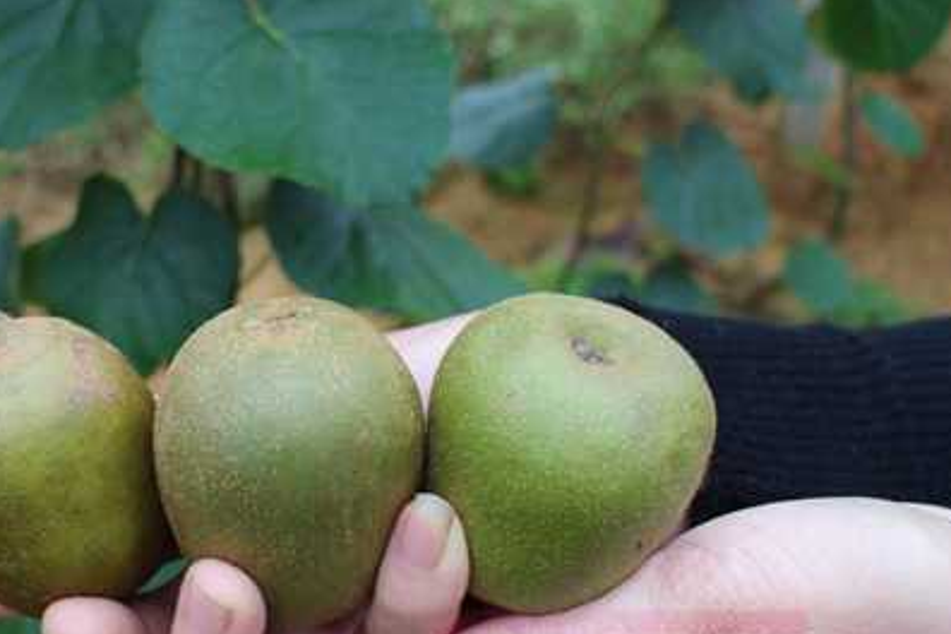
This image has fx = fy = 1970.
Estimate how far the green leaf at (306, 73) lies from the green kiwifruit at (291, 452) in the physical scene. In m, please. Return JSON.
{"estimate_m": 0.122}
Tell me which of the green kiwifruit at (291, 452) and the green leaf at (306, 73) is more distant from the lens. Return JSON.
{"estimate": "green leaf"}
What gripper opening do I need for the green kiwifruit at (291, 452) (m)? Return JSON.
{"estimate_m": 0.058}
